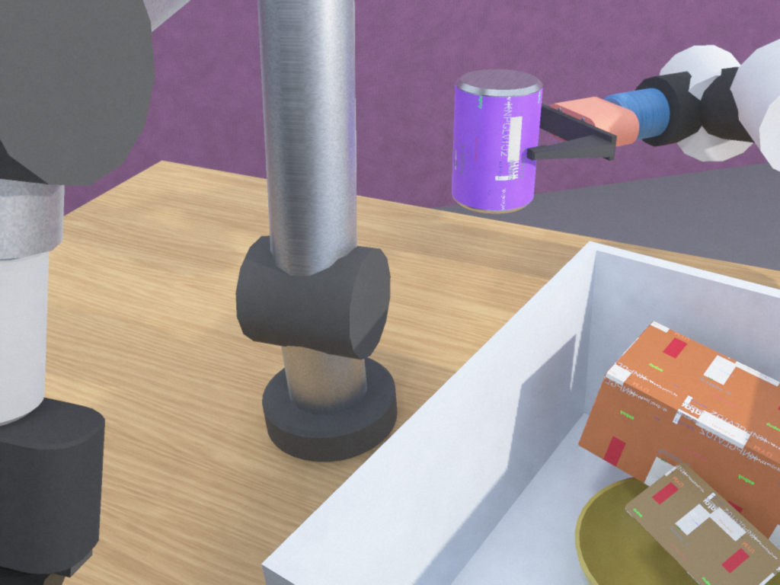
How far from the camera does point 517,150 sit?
0.705 metres

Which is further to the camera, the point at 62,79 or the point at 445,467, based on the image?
the point at 445,467

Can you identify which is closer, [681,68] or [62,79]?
[62,79]

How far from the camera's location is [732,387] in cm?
57.5

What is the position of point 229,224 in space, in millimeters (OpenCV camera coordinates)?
(-213, -91, 1110)

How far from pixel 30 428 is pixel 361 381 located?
411 mm

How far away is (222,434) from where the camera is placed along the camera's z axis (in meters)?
0.756

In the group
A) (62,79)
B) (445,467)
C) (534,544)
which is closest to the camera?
(62,79)

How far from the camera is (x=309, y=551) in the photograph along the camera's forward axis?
16.89 inches

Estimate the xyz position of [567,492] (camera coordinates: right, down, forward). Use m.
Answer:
(0.142, 0.160, 0.665)

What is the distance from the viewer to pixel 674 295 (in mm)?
632

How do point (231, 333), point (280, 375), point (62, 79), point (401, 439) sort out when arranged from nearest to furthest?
1. point (62, 79)
2. point (401, 439)
3. point (280, 375)
4. point (231, 333)

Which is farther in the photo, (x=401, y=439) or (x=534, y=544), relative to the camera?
(x=534, y=544)

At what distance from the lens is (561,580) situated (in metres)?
0.595

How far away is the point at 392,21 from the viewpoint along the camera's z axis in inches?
107.15

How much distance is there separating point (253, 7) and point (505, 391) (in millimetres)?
2318

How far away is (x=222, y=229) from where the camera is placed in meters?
1.099

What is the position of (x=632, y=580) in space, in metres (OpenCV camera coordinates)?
(0.170, 0.203, 0.586)

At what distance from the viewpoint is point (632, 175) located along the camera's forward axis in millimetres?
3172

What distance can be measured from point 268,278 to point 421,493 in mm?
227

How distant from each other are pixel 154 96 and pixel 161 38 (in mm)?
191

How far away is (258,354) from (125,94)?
1.831ft

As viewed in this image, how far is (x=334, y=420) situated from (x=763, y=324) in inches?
13.59
